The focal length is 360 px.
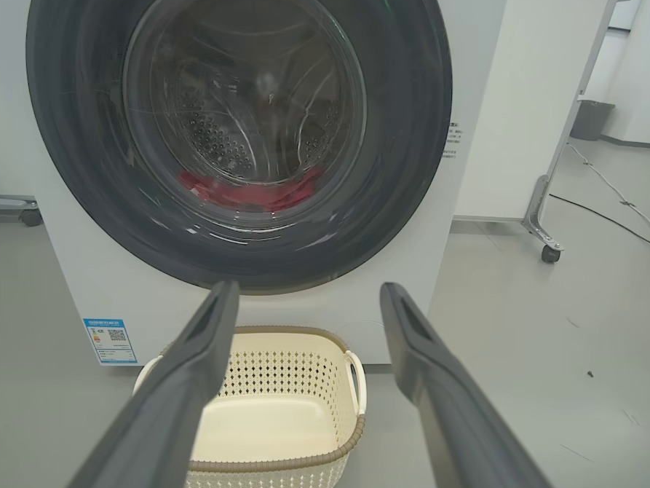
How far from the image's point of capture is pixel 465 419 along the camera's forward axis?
0.224 feet

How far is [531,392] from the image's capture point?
626 millimetres

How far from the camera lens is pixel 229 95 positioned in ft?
1.408

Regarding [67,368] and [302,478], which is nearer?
[302,478]

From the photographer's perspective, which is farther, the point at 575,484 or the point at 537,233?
the point at 537,233

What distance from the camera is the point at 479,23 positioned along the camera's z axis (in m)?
0.367

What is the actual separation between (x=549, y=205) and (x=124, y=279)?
4.760 feet

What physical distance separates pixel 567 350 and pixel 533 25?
2.399ft

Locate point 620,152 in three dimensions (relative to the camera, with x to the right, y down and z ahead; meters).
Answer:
(1.806, -0.558, 2.166)

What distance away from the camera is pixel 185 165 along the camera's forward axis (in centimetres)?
45.3

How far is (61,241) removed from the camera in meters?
0.457

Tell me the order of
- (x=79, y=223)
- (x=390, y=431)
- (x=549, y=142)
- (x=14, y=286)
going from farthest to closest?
(x=549, y=142) → (x=14, y=286) → (x=390, y=431) → (x=79, y=223)

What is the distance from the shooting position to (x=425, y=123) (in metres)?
0.385

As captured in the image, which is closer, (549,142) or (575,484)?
(575,484)

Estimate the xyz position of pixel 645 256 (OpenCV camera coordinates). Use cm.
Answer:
(96.5, 3.9, 107.4)

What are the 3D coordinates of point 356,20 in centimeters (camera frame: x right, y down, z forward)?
(3.2, -22.3, 34.9)

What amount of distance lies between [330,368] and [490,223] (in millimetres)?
889

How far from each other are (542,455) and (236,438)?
44.3 centimetres

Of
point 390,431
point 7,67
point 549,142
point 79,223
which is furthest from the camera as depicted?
point 549,142

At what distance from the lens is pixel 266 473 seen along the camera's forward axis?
350 mm

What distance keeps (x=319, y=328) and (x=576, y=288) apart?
744mm

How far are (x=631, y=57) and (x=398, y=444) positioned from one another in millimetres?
2761

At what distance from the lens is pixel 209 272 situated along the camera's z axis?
1.497 ft
